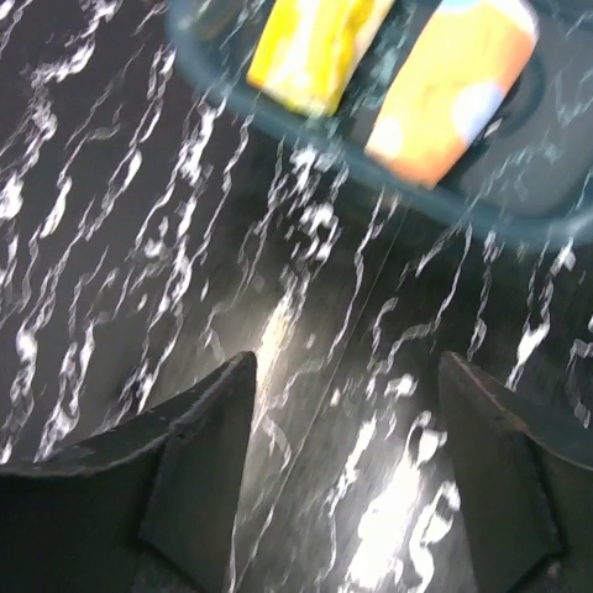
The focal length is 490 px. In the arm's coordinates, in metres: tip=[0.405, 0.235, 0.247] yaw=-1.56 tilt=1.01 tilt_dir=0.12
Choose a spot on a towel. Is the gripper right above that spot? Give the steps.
Towel: at (472, 52)
Going straight down, the gripper lands at: (403, 365)
Offset right in the image ≈ 0.056 m
Offset up in the image ≈ 0.203 m
Image right, in the arm's axes = (cos(yaw), sin(yaw)) = (cos(-1.56), sin(-1.56)) = (0.011, -1.000)
Image up, in the arm's axes = (-sin(yaw), cos(yaw)) = (1.000, 0.011)
Move = offset right × image right + offset up × image up = 0.056 × (0.011, -1.000) + 0.203 × (1.000, 0.011) = (0.204, -0.054) m
Goal = tip + move = (0.405, 0.235) + (0.204, -0.054) = (0.609, 0.181) m
Distance to move = √(0.204² + (-0.054)²) = 0.211 m
Lined up (within 0.02 m)? 0.211 ≥ 0.02, so no
